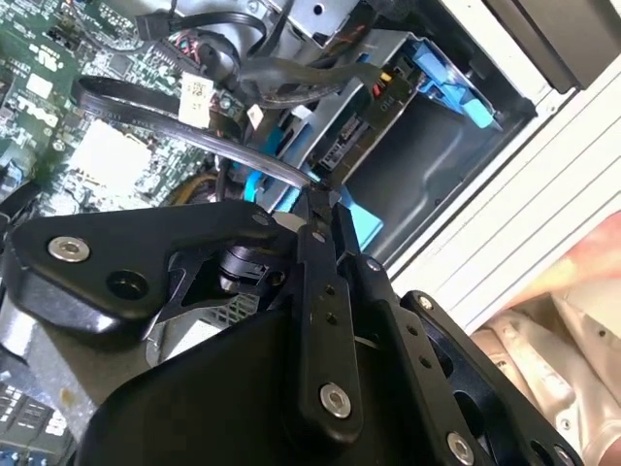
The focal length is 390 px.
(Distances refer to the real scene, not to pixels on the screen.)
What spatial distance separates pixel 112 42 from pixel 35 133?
0.09m

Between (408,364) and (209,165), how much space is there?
0.26m

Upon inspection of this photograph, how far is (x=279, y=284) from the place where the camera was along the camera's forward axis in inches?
4.47

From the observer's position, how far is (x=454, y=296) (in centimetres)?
45.0

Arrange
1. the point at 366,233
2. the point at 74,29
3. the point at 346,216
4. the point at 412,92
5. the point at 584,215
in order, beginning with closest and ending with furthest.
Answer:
the point at 346,216, the point at 412,92, the point at 366,233, the point at 74,29, the point at 584,215

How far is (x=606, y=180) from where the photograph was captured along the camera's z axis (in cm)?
39.8

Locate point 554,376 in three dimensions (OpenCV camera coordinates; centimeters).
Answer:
(34.4, 20.2, 53.3)

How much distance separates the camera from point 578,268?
561 mm

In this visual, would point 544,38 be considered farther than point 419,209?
No

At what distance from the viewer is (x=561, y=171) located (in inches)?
15.09

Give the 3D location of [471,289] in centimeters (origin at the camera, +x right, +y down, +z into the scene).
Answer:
(19.0, 6.8, 44.9)

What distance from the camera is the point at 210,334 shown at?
0.21 meters

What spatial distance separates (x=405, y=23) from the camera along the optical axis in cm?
17.3

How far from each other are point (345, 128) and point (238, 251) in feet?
0.33

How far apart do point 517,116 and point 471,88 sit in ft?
0.09

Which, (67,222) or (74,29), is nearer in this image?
(67,222)

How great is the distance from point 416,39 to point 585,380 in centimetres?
60.8

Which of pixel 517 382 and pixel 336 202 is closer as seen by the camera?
pixel 336 202

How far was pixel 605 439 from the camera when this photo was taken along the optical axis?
49.0 centimetres

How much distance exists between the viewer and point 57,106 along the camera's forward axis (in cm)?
27.1

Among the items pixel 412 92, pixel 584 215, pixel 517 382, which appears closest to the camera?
pixel 412 92

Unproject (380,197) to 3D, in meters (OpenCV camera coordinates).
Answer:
(0.045, -0.022, 0.244)
